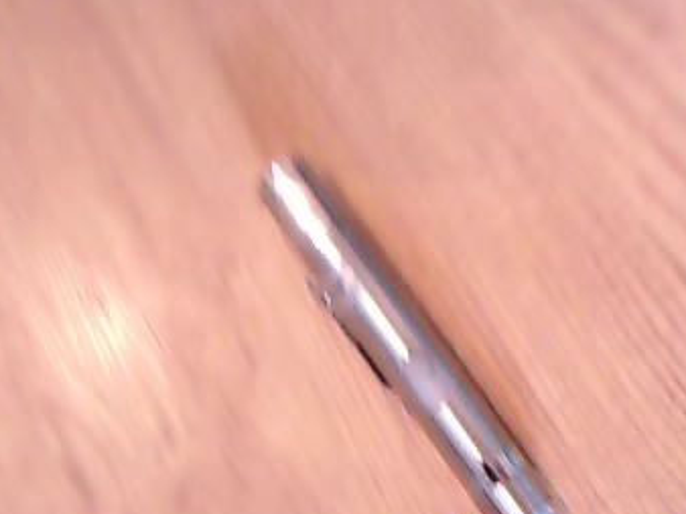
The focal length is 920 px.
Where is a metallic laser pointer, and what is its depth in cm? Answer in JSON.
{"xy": [356, 283], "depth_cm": 22.6}
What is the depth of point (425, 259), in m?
0.240
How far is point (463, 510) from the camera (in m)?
0.232
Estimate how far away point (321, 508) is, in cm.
23.0
